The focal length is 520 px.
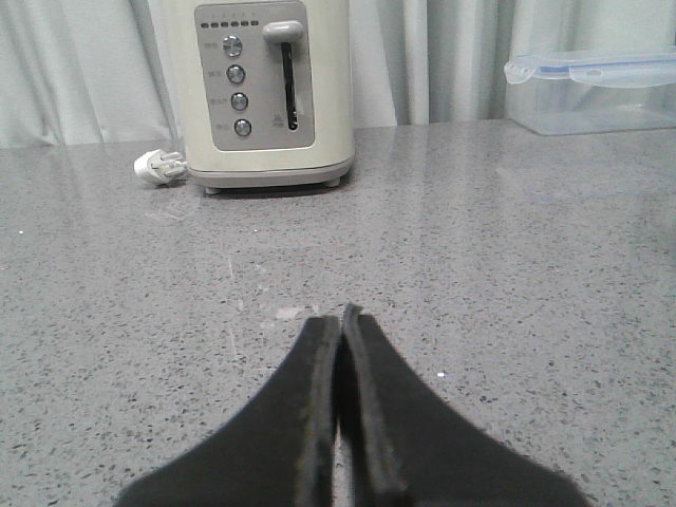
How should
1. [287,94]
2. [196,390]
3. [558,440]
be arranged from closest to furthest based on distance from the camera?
[558,440] < [196,390] < [287,94]

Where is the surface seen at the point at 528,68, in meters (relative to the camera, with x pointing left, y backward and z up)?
(-0.213, -0.587, 0.182)

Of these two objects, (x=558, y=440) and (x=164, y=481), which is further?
(x=558, y=440)

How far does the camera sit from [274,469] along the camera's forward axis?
6.2cm

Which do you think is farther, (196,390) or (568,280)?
(568,280)

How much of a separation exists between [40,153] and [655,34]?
77.5 centimetres

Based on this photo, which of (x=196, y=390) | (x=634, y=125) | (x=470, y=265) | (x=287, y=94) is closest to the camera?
(x=196, y=390)

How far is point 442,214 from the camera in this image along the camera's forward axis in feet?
1.302

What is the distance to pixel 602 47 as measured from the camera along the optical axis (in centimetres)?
67.5

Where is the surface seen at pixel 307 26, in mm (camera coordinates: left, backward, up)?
(23, -389, 152)

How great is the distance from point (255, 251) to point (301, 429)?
0.287 meters

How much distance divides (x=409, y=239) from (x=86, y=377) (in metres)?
0.214

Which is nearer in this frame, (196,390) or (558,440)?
(558,440)

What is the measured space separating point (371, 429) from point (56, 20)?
69.3 centimetres

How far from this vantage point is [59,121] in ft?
2.173

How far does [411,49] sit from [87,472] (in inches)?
23.17

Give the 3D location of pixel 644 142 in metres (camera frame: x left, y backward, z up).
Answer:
(-0.320, -0.546, 0.092)

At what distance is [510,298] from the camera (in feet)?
0.936

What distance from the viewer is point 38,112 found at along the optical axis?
2.153 feet

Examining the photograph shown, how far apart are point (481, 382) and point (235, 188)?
0.315 meters

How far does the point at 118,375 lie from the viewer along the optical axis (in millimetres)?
242

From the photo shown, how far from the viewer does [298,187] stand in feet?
1.546

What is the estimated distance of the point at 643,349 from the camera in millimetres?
240
